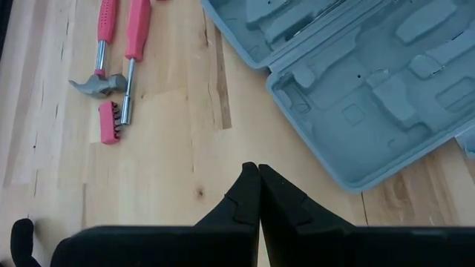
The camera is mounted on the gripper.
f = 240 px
the red bit holder/the case at (368, 60) closer to camera:
the case
the red bit holder long side:
5 cm
range to the hammer at (99, 85):
28 cm
d(the red bit holder at (109, 110), the hammer at (99, 85)):
3 cm
the red bit holder width estimate:
2 cm
